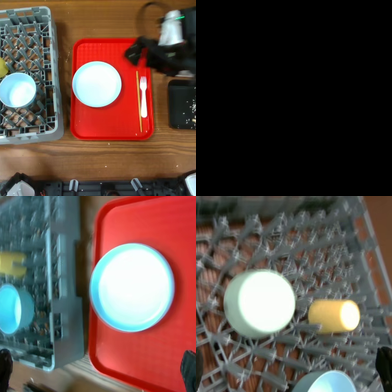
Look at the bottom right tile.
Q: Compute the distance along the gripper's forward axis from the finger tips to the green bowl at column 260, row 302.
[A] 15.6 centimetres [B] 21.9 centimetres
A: A
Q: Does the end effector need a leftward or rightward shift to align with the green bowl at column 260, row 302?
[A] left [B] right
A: A
